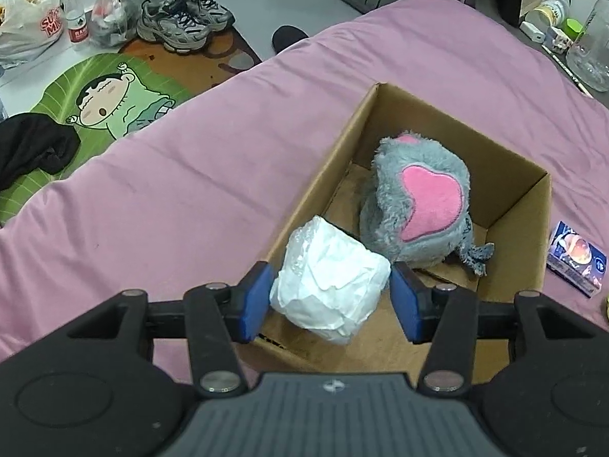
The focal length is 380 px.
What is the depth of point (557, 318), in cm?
8.0
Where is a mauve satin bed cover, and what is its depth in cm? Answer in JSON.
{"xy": [187, 199], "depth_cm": 27.7}
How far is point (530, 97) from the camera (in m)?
0.452
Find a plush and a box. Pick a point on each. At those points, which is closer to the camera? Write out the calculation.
Plush: pixel (414, 220), depth ~ 23.0 cm
Box: pixel (508, 187), depth ~ 27.6 cm
Compare the depths: 23.0 < 27.6
Closer: plush
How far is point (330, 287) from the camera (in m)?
0.130
